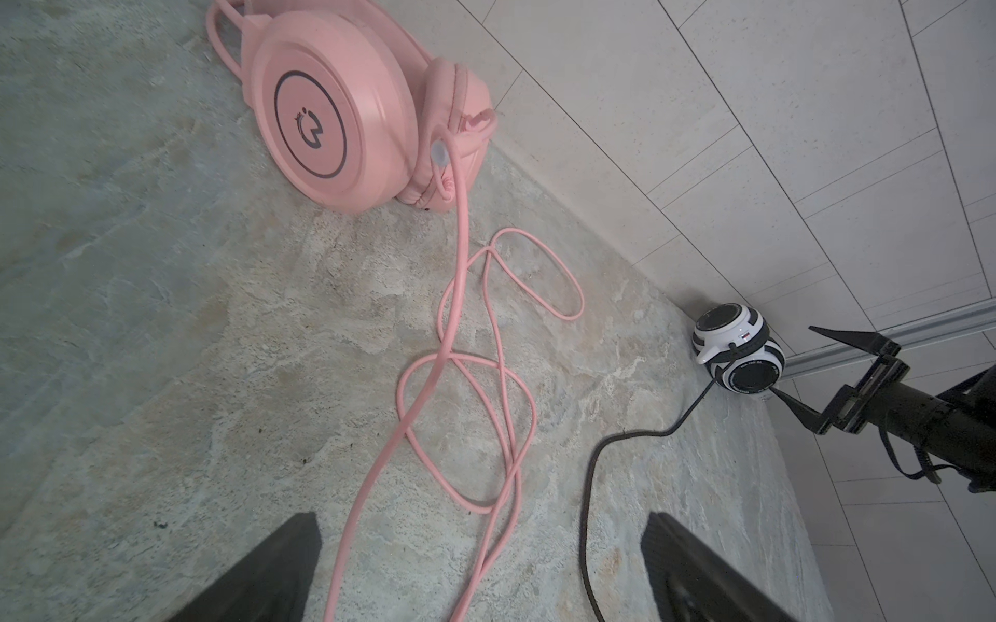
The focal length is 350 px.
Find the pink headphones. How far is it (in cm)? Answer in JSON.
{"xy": [350, 96], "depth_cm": 18.2}
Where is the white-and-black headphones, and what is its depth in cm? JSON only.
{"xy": [738, 351], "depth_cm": 52.0}
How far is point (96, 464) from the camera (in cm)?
14.2
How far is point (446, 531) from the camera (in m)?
0.22
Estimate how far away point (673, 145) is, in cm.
44.5
